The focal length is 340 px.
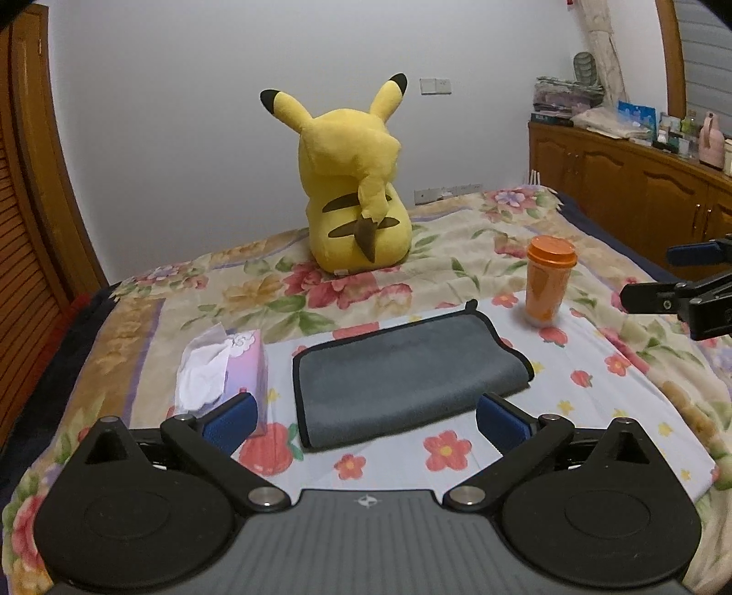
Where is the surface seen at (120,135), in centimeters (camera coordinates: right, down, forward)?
(-123.4, -89.3, 116.3)

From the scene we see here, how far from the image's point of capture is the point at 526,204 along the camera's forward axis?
0.98 metres

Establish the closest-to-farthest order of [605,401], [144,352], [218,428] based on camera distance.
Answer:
[218,428]
[605,401]
[144,352]

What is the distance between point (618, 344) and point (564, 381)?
0.16 metres

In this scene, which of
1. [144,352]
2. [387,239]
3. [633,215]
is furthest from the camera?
[633,215]

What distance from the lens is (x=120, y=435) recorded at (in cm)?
7.2

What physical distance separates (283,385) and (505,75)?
195.2 cm

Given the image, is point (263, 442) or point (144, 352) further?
point (144, 352)

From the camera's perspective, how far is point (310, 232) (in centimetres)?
76.3

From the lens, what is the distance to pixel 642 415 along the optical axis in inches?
12.98

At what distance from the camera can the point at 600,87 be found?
1235 millimetres

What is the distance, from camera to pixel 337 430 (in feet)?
1.21

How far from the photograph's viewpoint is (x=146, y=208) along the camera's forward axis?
4.668ft

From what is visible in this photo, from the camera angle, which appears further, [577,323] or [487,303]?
[487,303]

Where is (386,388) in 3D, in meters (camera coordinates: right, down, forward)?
(0.021, 0.091, 0.424)

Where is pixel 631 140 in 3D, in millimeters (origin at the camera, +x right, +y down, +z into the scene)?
(1156, -775, 1013)

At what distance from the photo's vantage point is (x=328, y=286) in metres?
0.71

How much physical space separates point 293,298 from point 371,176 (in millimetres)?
296

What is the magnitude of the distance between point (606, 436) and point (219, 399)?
39.3 centimetres

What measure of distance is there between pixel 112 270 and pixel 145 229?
0.35 metres

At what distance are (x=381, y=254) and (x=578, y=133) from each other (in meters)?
1.40

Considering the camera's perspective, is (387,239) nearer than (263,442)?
No

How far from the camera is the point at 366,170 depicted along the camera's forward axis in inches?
24.54
